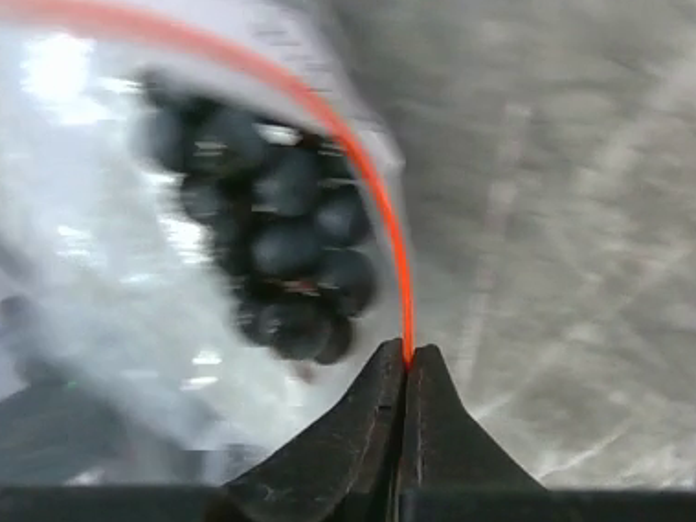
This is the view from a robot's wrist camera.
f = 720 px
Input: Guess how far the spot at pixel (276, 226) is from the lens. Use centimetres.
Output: 20.0
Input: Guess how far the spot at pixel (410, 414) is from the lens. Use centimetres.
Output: 10.3
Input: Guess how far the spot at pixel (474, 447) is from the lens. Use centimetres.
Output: 8.9
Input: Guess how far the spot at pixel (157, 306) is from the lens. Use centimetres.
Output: 37.7
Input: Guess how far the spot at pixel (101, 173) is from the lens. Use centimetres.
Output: 36.1
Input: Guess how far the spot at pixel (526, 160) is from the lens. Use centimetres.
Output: 19.2
